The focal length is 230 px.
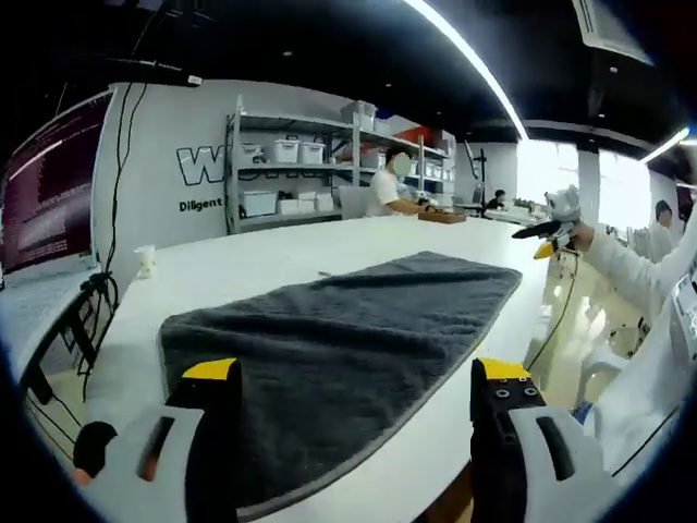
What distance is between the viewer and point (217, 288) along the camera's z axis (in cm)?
43.1

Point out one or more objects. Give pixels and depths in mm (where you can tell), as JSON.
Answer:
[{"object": "paper cup", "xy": [145, 259]}, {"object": "monitor", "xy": [44, 213]}, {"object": "white table", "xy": [261, 256], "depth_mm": 672}]

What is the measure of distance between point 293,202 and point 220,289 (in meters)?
2.37

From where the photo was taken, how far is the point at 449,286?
43.6 cm

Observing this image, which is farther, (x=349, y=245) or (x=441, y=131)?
(x=441, y=131)

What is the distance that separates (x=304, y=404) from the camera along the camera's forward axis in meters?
0.18

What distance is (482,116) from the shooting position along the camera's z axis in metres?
3.69

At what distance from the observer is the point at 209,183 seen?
217.5 cm

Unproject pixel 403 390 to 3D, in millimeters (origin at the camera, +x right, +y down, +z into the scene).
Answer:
(49, 125, 196)

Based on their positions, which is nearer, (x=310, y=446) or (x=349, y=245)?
(x=310, y=446)

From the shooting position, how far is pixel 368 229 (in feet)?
3.70

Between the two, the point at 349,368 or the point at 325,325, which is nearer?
the point at 349,368

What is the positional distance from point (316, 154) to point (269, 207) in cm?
79.9

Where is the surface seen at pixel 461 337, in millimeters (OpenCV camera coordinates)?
(144, 99, 272)

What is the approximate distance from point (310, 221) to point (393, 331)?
3006mm

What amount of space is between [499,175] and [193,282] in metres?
6.70

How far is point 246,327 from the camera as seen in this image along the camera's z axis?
28.6 centimetres

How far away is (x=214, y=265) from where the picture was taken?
1.912 ft
